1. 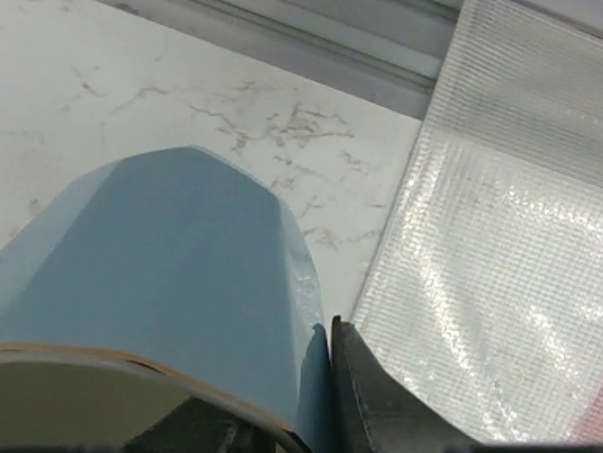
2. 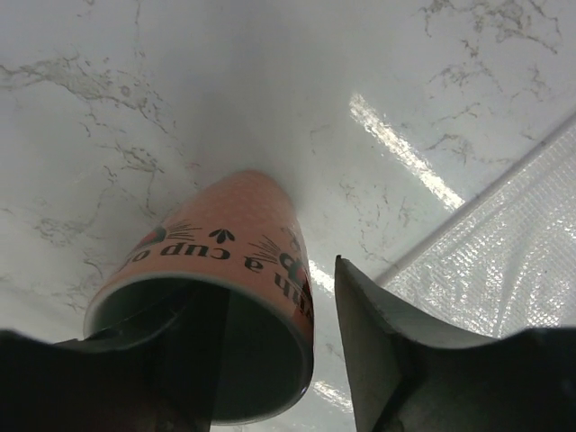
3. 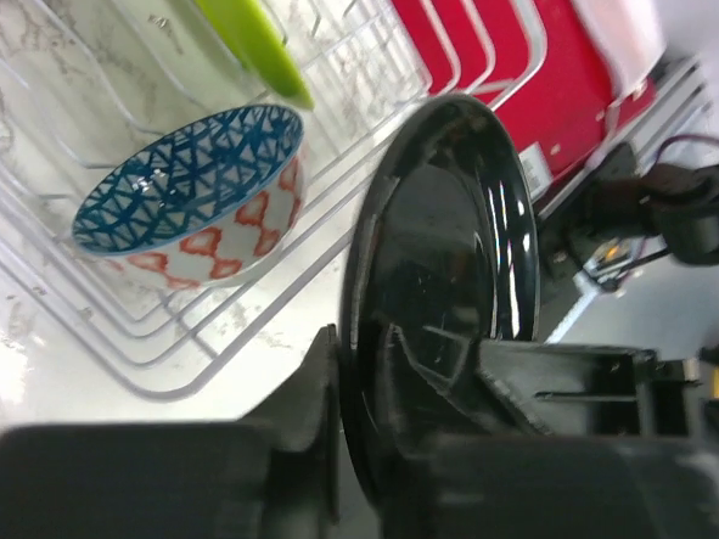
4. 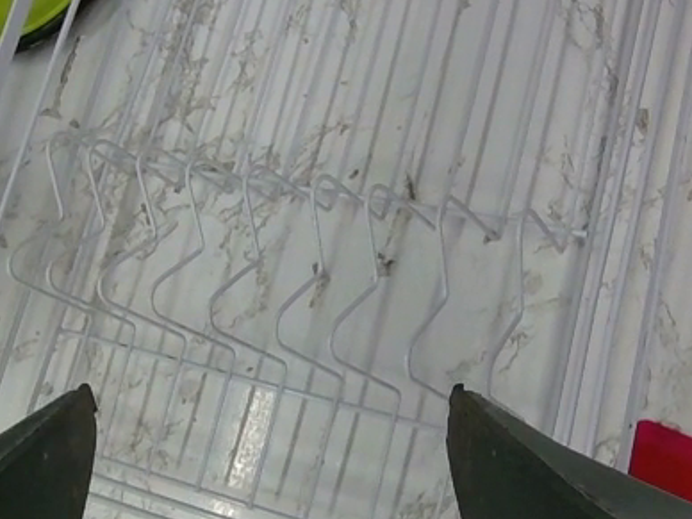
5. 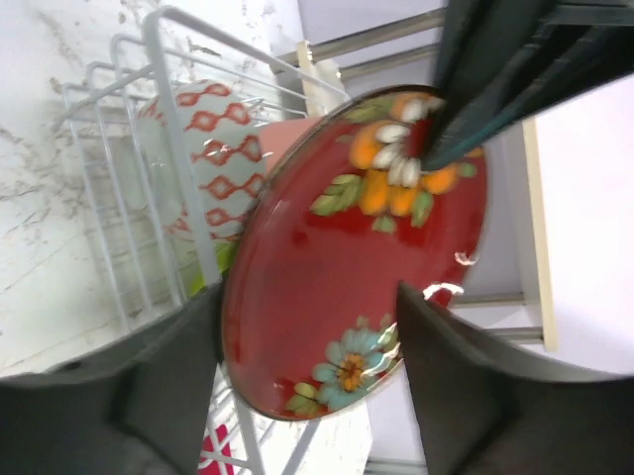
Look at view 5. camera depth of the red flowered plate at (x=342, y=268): 18 cm
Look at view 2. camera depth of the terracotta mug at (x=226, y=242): 11 cm
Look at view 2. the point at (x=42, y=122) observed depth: 16 cm
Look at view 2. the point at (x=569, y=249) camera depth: 18 cm
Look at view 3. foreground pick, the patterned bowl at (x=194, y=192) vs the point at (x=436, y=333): the point at (x=436, y=333)
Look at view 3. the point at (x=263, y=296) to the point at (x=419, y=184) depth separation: 16 cm
